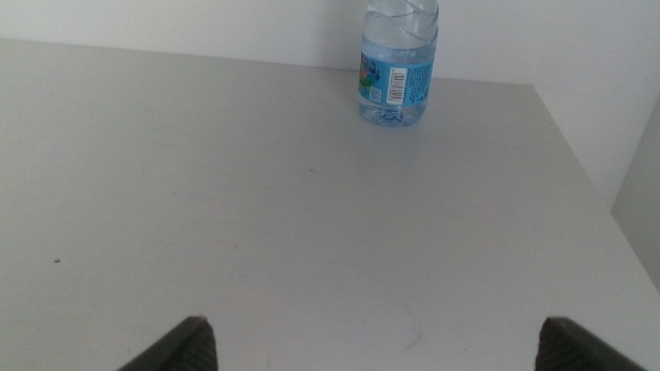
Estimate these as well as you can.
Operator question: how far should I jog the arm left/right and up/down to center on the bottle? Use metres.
Approximately 0.037 metres to the right and 0.060 metres up.
